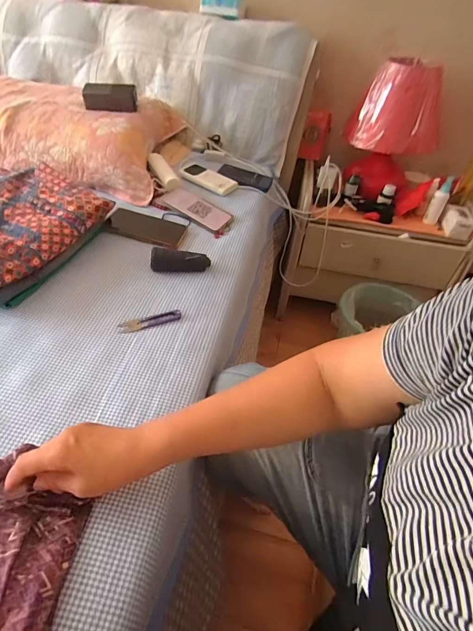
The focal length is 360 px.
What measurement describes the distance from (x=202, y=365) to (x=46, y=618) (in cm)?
34.3

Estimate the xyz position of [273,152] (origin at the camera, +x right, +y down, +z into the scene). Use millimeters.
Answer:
(111, -499, 1095)

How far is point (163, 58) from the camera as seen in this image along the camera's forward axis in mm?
975

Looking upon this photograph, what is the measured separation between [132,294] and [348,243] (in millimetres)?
700

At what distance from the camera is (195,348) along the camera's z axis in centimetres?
58.9

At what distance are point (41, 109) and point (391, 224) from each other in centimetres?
97.4

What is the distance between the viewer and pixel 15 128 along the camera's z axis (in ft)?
2.666

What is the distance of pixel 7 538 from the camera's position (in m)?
0.348

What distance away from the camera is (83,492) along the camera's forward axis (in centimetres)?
35.2

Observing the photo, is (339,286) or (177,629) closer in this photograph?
(177,629)

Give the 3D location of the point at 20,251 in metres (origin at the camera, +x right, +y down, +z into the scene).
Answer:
(-0.350, -0.104, 0.565)

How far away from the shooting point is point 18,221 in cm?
60.7

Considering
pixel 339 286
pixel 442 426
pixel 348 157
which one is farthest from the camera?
pixel 348 157

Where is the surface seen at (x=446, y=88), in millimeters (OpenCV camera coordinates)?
(584, -638, 1026)

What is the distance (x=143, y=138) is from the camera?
867mm

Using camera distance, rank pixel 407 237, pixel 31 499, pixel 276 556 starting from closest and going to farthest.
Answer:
1. pixel 31 499
2. pixel 276 556
3. pixel 407 237

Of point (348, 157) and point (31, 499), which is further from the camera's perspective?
point (348, 157)

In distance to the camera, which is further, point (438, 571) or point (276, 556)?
point (276, 556)

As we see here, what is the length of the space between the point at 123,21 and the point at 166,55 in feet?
0.526

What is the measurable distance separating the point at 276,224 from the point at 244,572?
2.898ft

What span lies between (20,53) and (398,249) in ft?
4.168

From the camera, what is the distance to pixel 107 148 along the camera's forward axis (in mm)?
800

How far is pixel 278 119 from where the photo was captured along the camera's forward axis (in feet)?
3.324
